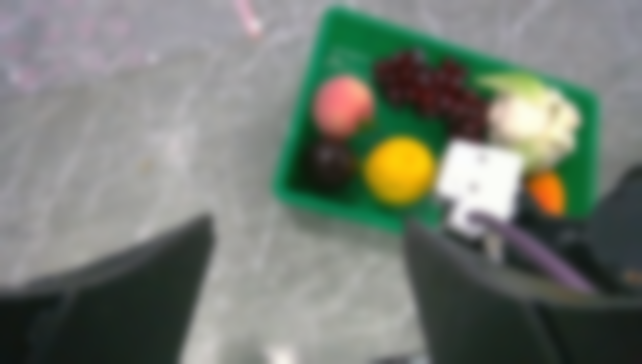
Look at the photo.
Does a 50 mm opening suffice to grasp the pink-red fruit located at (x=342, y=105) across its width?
no
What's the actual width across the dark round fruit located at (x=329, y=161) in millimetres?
60
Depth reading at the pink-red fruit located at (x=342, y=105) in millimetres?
341
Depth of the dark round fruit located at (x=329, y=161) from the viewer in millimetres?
341
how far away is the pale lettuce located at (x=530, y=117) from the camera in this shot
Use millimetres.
356
